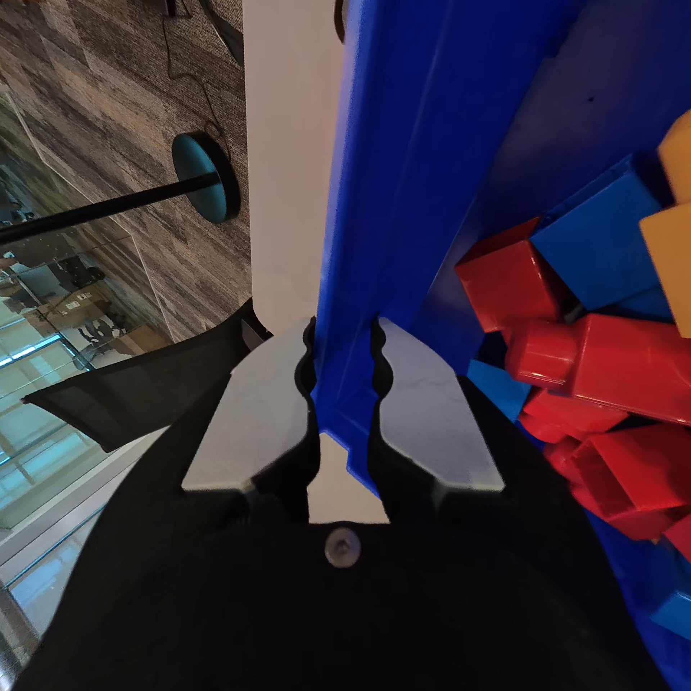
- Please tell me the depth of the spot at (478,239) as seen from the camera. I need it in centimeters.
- Estimated at 14.6 cm.
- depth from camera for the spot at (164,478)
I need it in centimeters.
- Approximately 6.3 cm.
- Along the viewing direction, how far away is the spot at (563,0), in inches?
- Its depth is about 3.5 in.
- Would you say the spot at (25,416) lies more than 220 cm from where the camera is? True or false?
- true
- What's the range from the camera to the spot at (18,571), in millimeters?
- Roughly 3220 mm.
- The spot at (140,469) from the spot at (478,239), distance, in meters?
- Roughly 0.161 m.
